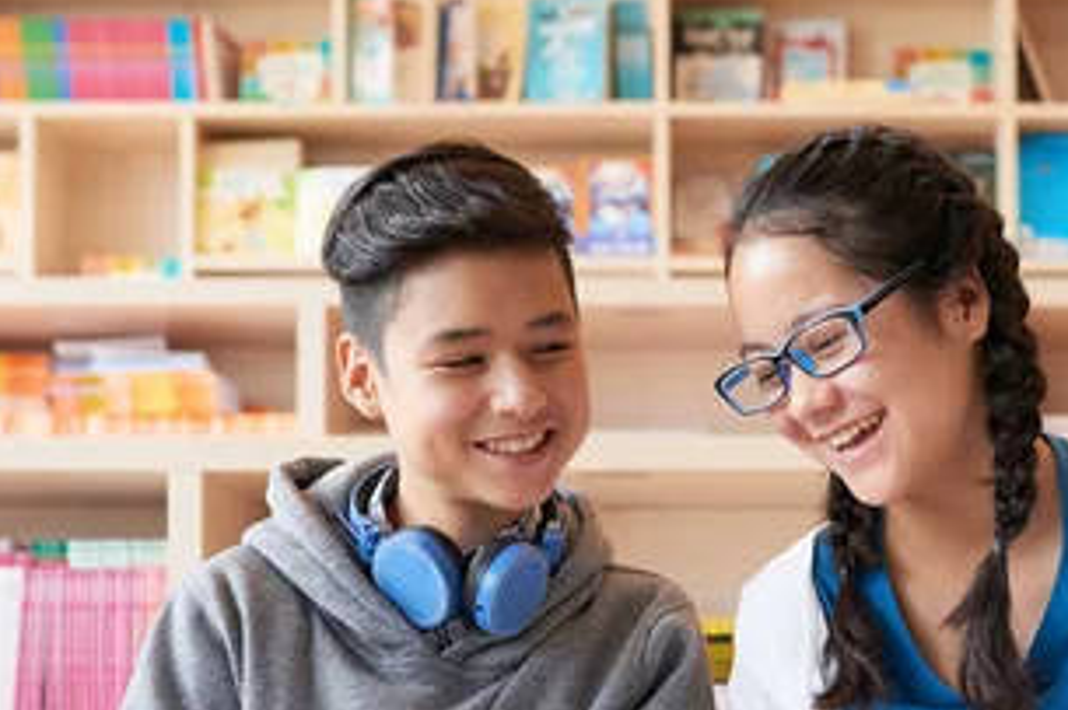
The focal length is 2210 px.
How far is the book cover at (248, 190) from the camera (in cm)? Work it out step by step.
Edge pixels: (246, 139), (246, 258)
Actual size ~ 22.0 cm
Size in the image = 258 - 139 = 119 px
Depth = focal length * actual size / size in the image = 2210 * 22.0 / 119 = 408.6 cm
